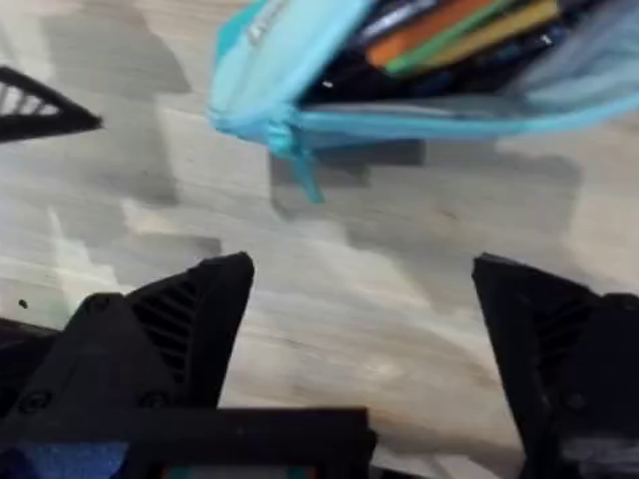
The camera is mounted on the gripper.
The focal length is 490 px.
(1) The orange pen at [441, 33] — depth (inches)?
Solution: 9.3 inches
(2) Which lies at a shorter distance from the camera: the light blue bag at [461, 112] or point [152, 266]?
Solution: The light blue bag at [461, 112]
(3) Report the depth value at point [232, 87]. Give it in inches.
Solution: 9.5 inches
(4) More than 31 inches between the camera and point [76, 278]? True or false?
Solution: False
